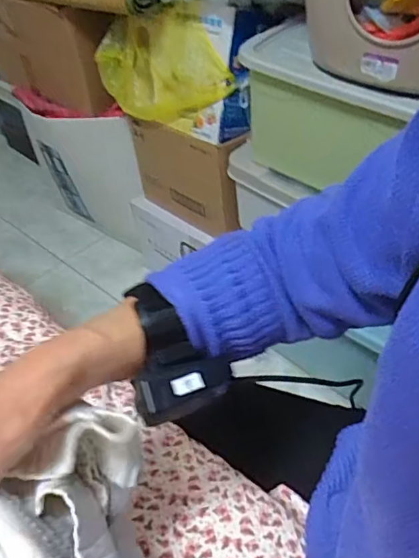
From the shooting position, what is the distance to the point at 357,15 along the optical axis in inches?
26.94

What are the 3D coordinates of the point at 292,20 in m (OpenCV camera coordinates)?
(0.149, -0.468, 0.888)

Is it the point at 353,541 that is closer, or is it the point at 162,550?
the point at 353,541

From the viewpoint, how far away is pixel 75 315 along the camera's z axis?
1.370 metres

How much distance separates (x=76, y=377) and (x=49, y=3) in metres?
0.999

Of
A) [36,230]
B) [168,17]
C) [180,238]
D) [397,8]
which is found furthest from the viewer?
[36,230]

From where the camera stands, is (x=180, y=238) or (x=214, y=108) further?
(x=180, y=238)

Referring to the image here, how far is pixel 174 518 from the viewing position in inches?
18.78

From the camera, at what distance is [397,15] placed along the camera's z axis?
641 mm

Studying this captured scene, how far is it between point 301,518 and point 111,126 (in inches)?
39.68

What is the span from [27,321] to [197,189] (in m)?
0.537

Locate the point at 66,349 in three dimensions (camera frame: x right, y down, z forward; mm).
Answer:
(-93, 45, 341)

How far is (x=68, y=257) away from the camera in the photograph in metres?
1.523

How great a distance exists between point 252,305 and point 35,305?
43.5 cm

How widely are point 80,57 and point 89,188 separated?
0.380m

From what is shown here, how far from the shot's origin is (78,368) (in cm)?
34.0

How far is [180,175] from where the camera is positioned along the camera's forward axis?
1136 millimetres

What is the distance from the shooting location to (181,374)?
0.361 meters

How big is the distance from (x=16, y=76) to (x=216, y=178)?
0.677 meters

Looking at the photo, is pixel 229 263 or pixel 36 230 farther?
pixel 36 230

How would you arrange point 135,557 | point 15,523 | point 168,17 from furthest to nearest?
point 168,17 > point 135,557 > point 15,523

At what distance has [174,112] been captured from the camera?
1049mm

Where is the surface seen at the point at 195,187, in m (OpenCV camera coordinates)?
(-0.032, -0.203, 1.119)
